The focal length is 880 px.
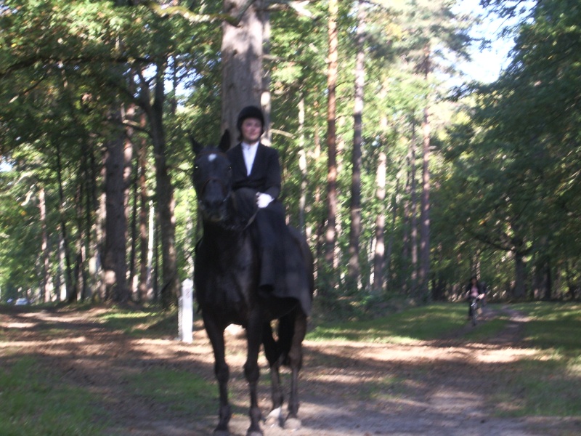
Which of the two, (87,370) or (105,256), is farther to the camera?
(105,256)

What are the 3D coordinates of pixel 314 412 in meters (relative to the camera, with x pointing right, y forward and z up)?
(0.30, 10.99, -2.43)

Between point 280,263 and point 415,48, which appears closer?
point 280,263

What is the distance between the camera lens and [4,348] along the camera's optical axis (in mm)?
17422

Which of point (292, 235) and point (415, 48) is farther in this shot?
point (415, 48)

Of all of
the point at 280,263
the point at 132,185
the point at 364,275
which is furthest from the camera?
the point at 364,275

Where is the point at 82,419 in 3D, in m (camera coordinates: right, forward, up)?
(-2.23, 9.39, -2.16)

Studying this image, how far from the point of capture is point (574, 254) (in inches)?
971

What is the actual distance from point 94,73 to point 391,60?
2332cm

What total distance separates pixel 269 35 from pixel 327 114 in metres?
14.6

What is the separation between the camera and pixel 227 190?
8219mm

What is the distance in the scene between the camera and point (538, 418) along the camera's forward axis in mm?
10594

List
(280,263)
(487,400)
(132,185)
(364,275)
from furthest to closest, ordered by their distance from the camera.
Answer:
(364,275) → (132,185) → (487,400) → (280,263)

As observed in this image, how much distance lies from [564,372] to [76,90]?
14.2 m

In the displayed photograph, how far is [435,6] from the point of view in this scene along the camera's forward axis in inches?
1887

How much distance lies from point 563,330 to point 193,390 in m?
18.9

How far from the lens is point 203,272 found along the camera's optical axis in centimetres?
870

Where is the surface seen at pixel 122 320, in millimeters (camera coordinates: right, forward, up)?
(-5123, 26734, -3109)

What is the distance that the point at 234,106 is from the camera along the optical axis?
57.5 feet

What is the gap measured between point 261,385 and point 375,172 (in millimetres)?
49715

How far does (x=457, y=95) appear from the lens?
25703 millimetres

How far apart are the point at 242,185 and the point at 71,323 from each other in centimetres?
1896

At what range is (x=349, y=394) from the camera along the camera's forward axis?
42.5 feet
